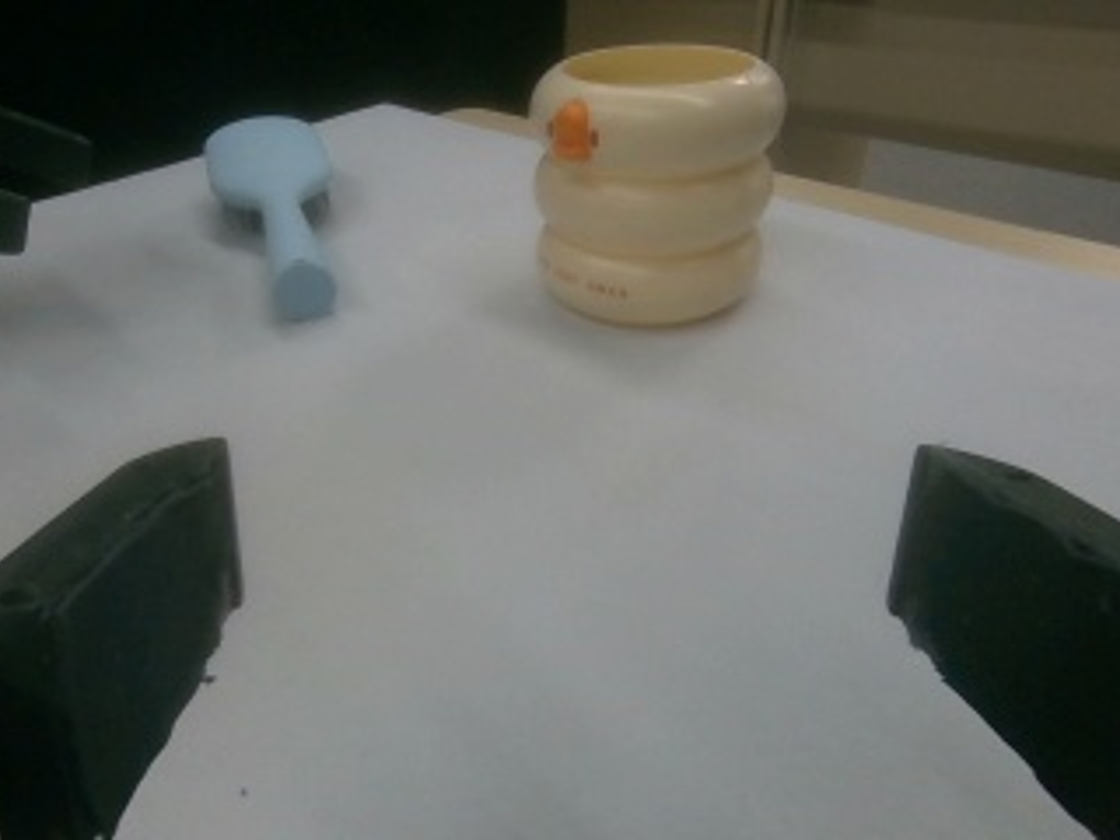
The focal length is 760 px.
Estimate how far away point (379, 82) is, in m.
0.79
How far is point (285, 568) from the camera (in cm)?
23.4
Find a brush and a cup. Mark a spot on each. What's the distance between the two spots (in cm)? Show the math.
Brush: at (274, 201), depth ≈ 40.6 cm
Cup: at (656, 180), depth ≈ 29.6 cm
Offset in the image plane ≈ 18.2 cm
Depth offset = 40.6 − 29.6 = 11.0 cm
Straight-line distance = √(offset in the image plane² + depth offset²) = √(18.2² + 11.0²) = 21.3 cm
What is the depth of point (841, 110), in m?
1.57
